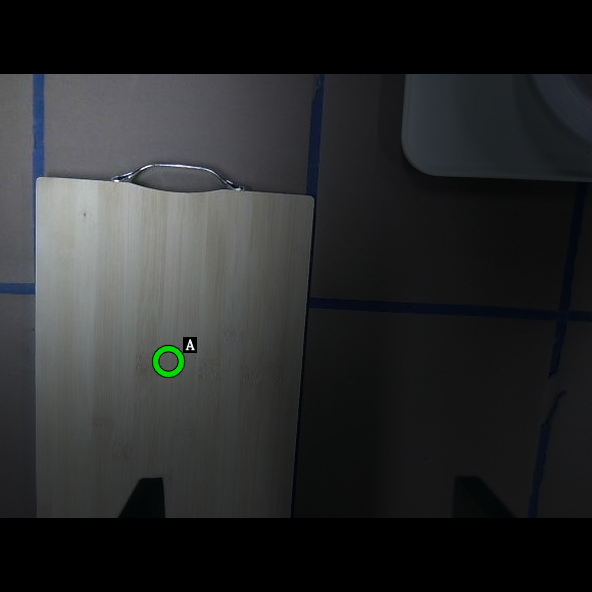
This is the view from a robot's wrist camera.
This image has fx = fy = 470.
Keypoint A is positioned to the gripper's left.
